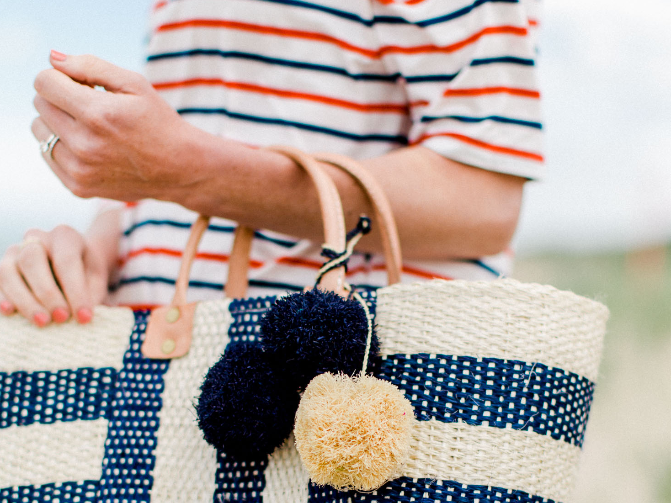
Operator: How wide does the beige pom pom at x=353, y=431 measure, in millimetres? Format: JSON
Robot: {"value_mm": 82}
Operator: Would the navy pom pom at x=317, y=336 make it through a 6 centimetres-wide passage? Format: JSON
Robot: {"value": false}
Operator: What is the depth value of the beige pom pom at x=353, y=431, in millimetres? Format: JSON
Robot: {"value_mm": 974}
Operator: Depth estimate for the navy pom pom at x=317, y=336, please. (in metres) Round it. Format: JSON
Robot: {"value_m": 1.01}
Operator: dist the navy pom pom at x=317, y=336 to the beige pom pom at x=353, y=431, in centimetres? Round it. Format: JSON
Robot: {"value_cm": 8}
